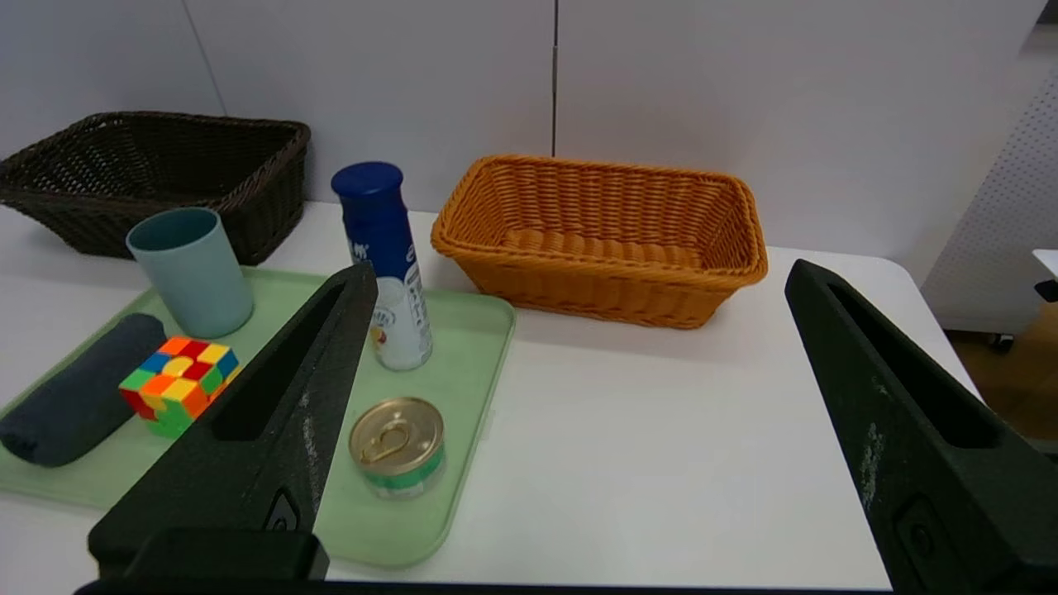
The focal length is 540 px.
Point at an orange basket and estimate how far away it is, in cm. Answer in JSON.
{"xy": [598, 240], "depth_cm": 60.9}
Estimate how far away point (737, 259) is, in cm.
48.4
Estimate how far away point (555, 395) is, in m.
0.452
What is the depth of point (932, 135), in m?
0.513
